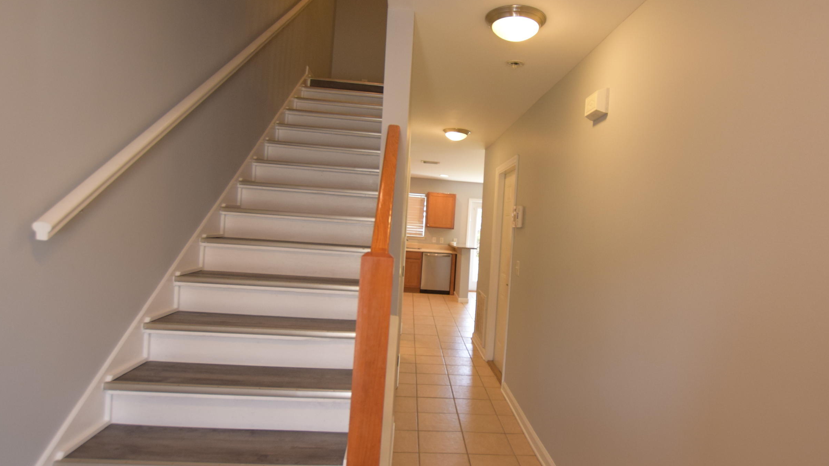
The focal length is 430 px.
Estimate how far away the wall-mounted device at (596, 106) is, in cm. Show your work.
Edges: (596, 90), (596, 119)
Real size ≈ 14.8 cm
Apparent size = 119 − 90 = 29 px
Distance = focal length × real size / apparent size = 430 × 14.8 / 29 = 219.4 cm
